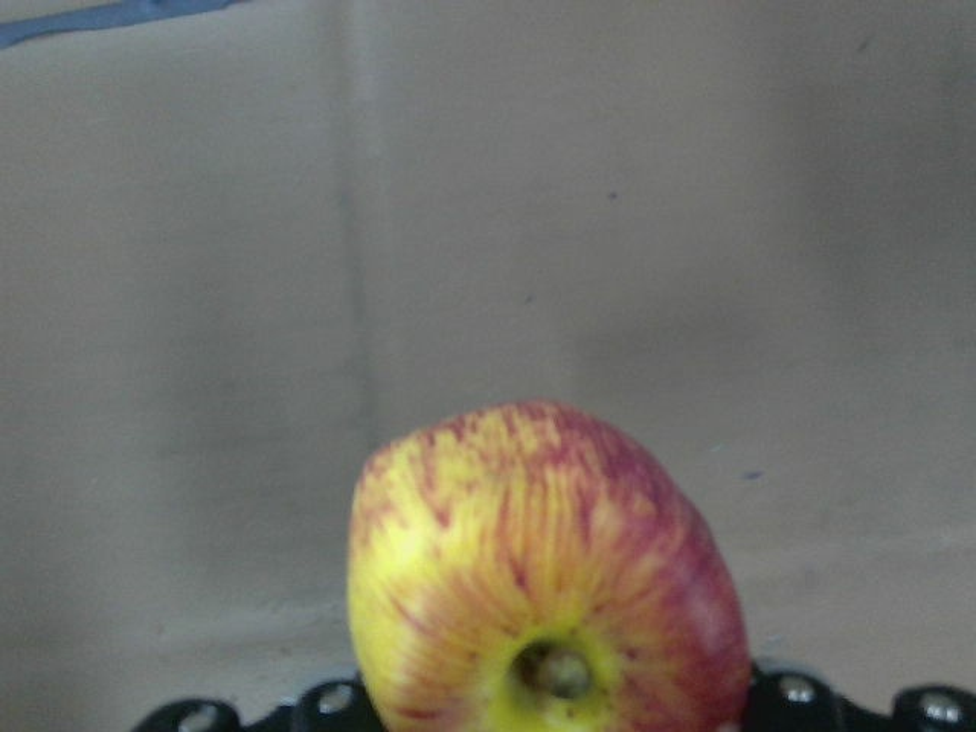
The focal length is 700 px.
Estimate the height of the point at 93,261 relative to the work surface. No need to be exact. Its height is 0 centimetres.
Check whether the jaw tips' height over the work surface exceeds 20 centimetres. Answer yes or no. No
